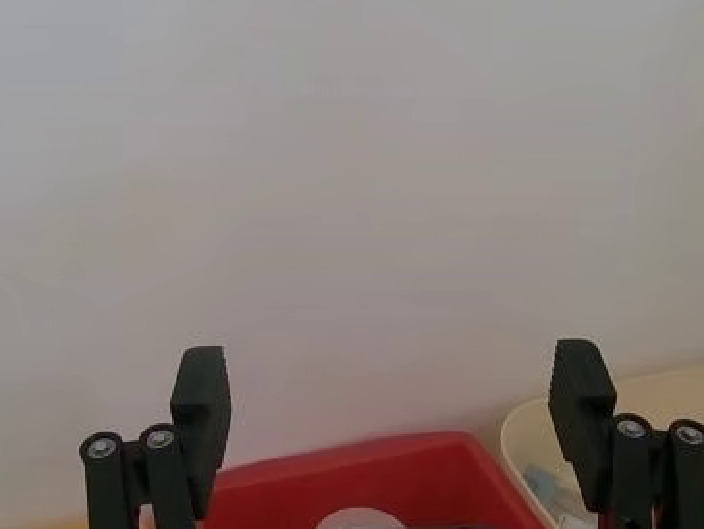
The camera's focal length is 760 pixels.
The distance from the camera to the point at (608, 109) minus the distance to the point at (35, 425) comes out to 107 mm.
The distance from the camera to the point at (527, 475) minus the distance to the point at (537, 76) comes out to 86 mm.
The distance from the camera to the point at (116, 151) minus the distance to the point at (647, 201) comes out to -189 mm.
